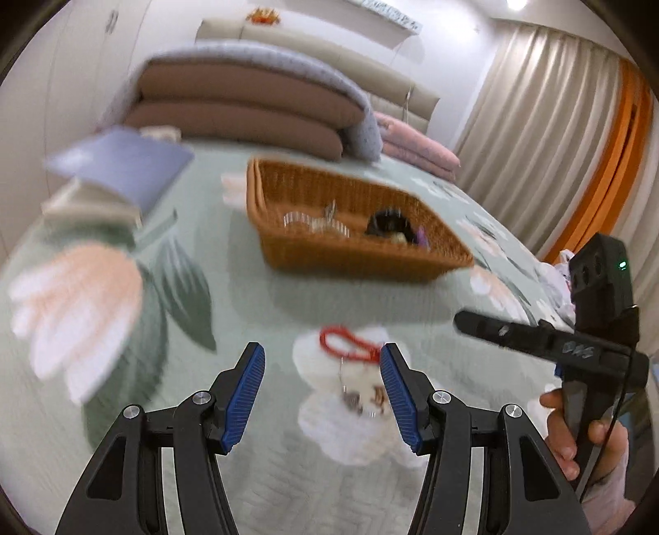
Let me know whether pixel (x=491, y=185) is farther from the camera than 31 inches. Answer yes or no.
yes
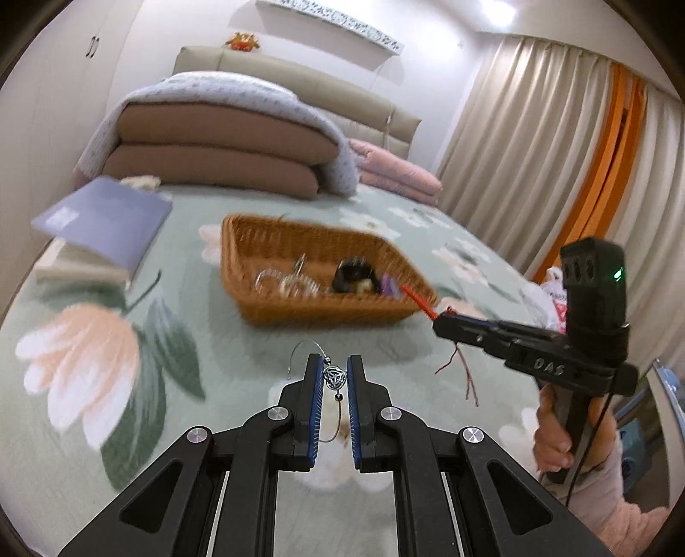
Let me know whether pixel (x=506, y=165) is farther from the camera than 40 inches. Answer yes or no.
yes
